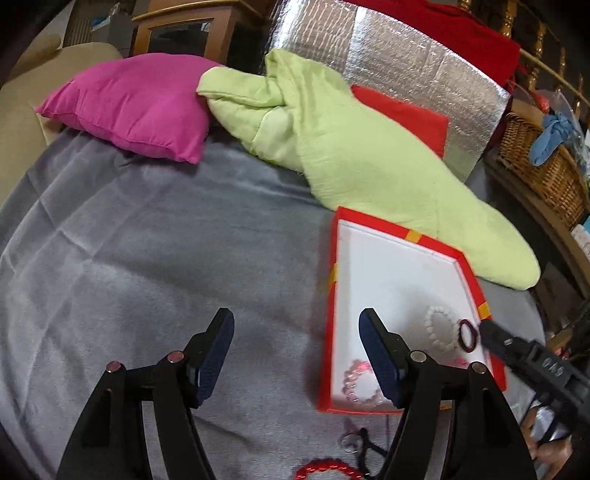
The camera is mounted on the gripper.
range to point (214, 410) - 138mm.
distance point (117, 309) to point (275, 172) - 313mm.
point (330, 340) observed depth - 187mm.
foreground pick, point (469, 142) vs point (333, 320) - Point (333, 320).
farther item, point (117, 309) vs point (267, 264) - Point (267, 264).
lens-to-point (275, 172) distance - 368mm.
